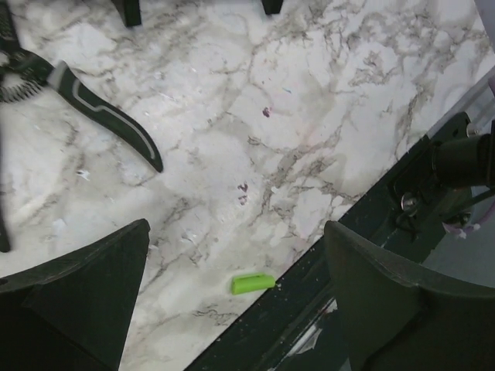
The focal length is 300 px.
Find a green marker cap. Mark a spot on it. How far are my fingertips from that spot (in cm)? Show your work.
Where the fingertips would meet: at (236, 227), depth ≈ 14.9 cm
Green marker cap: at (252, 283), depth ≈ 27.5 cm
Ahead = object depth - fingertip depth = 27.5 - 14.9 = 12.6 cm
Right of the fingertips ≈ 0.9 cm
Down from the fingertips ≈ 6.7 cm
Total distance = √(ahead² + right² + down²) = √(12.6² + 0.9² + 6.7²) = 14.3 cm
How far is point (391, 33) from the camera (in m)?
0.389
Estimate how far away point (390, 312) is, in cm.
8.0
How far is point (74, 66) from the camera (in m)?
0.227
